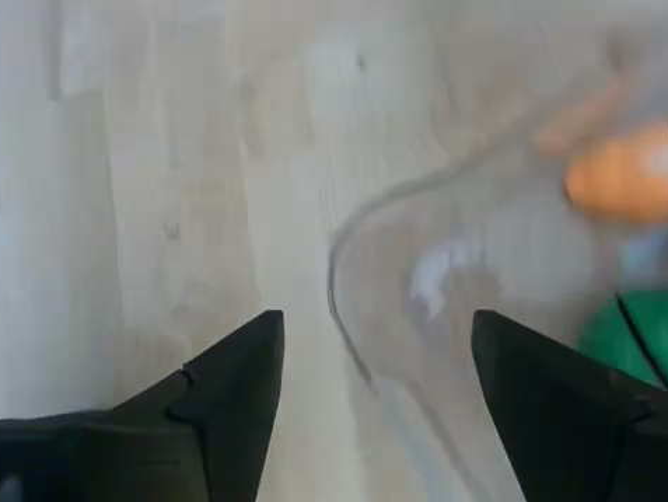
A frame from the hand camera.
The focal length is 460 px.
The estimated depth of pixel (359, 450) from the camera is 24 cm.
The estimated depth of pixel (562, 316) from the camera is 22 cm.
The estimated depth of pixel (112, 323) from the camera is 29 cm.
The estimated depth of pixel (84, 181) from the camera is 31 cm.
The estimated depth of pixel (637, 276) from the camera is 21 cm.
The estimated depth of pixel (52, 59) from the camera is 32 cm.
